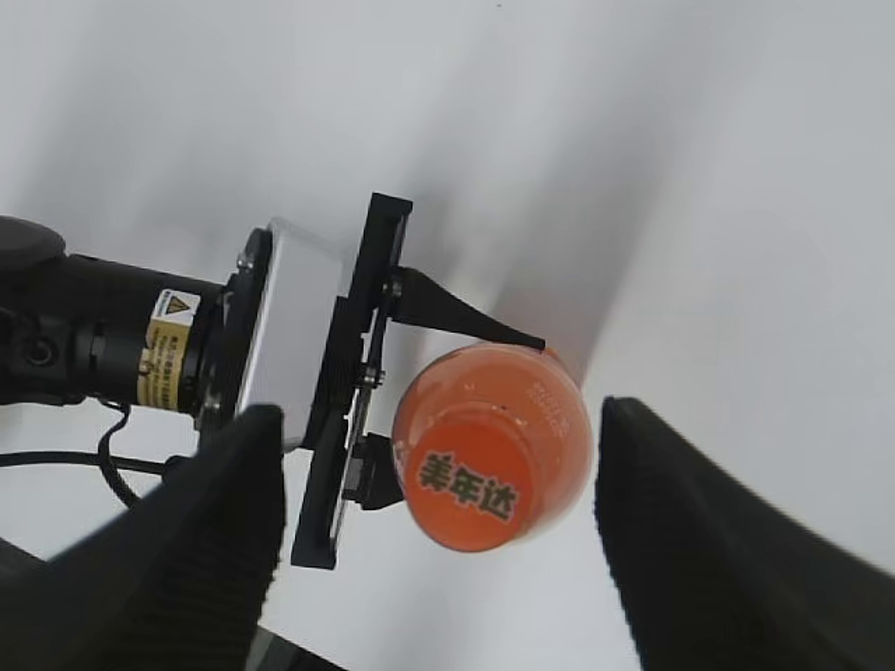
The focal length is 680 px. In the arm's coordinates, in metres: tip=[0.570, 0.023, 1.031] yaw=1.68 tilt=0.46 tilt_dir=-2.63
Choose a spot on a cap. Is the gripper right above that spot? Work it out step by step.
Cap: pixel (483, 477)
Going straight down, the gripper lands at: (465, 427)
Error right in the image: about 0.004 m
Error up in the image: about -0.010 m
Image right, in the arm's axes = (cos(yaw), sin(yaw)) = (cos(1.68), sin(1.68)) = (-0.109, 0.994)
Image up, in the arm's axes = (-sin(yaw), cos(yaw)) = (-0.994, -0.109)
Move = error right * image right + error up * image up = 0.004 * (-0.109, 0.994) + (-0.010) * (-0.994, -0.109) = (0.010, 0.005) m
Goal = tip + move = (0.570, 0.023) + (0.010, 0.005) = (0.580, 0.028) m
Length of the move = sqrt(0.010^2 + 0.005^2) = 0.011 m
Lined up (within 0.02 m)? 0.011 < 0.02, so yes
